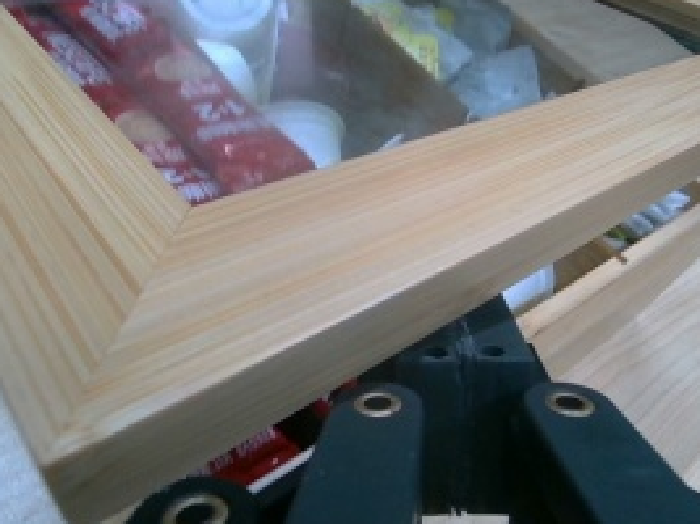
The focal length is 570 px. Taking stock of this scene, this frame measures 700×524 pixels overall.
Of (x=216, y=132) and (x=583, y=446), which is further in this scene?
(x=216, y=132)

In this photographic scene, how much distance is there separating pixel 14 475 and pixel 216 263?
131 millimetres

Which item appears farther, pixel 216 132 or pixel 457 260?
pixel 216 132

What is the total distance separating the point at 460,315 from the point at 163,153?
8.7 centimetres

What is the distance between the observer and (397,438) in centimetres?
6.5

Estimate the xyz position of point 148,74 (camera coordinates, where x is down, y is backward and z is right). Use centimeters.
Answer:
(-5.2, -16.3, -5.6)

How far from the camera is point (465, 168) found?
9.1 cm

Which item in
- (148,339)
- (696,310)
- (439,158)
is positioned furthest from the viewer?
(696,310)

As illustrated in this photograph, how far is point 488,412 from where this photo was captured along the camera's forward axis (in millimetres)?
79

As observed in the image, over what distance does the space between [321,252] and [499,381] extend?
0.031 m

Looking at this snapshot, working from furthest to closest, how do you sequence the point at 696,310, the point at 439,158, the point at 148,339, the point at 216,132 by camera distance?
the point at 696,310, the point at 216,132, the point at 439,158, the point at 148,339

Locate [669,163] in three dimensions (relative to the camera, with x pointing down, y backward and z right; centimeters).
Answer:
(-1.8, -10.3, 6.0)

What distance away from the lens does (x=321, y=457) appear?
0.063 meters

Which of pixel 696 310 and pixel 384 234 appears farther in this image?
pixel 696 310

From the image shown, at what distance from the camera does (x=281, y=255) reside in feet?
0.239

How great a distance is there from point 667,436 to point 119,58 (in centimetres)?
23.8

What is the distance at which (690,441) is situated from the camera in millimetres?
219

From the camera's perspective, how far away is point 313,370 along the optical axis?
6.7 cm

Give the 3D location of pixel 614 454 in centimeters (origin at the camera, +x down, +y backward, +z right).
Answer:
(2.1, -6.0, 2.9)

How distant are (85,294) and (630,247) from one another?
0.156 meters

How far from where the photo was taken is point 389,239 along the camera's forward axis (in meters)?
0.077

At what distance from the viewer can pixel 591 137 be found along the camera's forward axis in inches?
4.18

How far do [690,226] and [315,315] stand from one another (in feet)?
0.546
